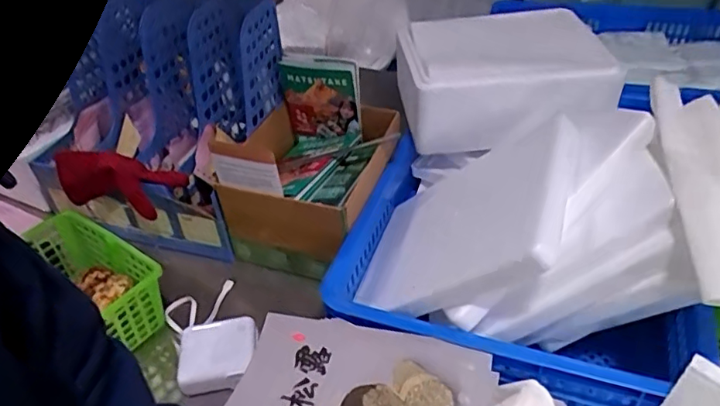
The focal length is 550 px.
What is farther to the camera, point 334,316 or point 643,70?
point 643,70

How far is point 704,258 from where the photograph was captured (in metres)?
0.542

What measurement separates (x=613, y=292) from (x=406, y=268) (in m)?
0.320

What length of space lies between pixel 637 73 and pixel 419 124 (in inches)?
22.56

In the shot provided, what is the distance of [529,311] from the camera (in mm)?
566

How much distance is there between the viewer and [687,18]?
118.3 cm

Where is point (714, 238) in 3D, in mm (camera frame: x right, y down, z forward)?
(341, 34, 529)

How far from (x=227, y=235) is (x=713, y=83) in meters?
0.991

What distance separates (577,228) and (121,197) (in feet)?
1.925

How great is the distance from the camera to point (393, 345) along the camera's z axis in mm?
574

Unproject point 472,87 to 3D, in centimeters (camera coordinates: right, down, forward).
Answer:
(15.2, -15.5, 74.5)

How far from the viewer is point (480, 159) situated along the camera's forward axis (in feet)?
2.629

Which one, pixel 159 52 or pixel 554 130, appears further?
pixel 159 52

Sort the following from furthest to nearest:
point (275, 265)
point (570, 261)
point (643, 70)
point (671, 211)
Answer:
point (643, 70) > point (275, 265) > point (570, 261) > point (671, 211)

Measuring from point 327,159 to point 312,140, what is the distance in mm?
130

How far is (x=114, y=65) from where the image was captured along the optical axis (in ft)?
2.738

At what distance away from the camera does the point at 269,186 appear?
67.8 centimetres

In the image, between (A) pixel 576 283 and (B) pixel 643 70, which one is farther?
(B) pixel 643 70

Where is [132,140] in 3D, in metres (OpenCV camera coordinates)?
(-0.322, -0.088, 0.780)

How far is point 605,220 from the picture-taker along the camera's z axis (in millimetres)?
540

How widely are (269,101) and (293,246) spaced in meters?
0.232

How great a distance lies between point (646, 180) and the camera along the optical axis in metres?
0.515

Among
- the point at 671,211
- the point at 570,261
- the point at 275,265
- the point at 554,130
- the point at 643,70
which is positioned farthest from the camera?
the point at 643,70
